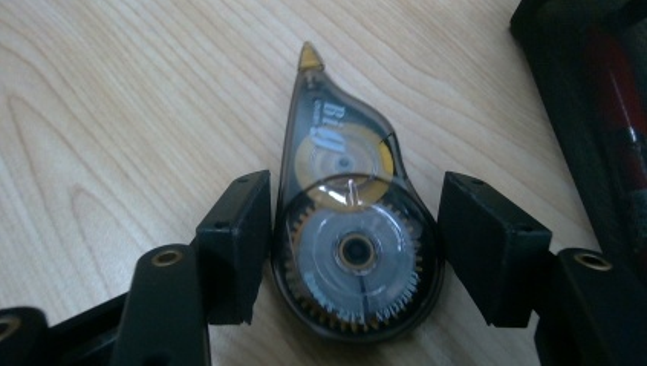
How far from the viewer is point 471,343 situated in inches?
3.87

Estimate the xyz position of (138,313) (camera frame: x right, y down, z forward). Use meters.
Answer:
(-0.028, 0.020, 0.051)

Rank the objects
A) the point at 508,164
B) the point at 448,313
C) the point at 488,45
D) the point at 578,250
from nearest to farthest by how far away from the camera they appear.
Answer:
1. the point at 578,250
2. the point at 448,313
3. the point at 508,164
4. the point at 488,45

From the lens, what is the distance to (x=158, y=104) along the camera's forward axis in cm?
12.4

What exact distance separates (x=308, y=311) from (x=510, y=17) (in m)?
0.155

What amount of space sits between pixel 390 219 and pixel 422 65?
8.3 cm

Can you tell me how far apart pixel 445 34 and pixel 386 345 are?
12.6cm

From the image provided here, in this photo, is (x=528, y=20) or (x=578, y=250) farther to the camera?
(x=528, y=20)

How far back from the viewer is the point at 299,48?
5.41 inches

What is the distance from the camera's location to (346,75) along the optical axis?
0.133 m

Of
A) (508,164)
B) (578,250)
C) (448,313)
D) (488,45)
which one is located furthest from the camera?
(488,45)

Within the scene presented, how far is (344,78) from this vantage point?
0.132 m

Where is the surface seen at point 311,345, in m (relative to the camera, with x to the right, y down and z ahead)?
(-0.004, 0.047, 0.096)

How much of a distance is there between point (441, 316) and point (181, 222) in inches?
3.42

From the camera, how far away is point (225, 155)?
11.8 cm

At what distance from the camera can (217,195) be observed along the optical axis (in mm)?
112

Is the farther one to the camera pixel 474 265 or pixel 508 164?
pixel 508 164

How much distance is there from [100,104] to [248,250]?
0.095 meters

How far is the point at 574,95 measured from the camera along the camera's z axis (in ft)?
0.397

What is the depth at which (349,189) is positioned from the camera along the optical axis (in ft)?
0.279

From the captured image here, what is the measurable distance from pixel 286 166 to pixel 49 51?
11.8 centimetres

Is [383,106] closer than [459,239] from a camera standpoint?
No

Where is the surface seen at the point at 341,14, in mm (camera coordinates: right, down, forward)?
(8, -74, 146)
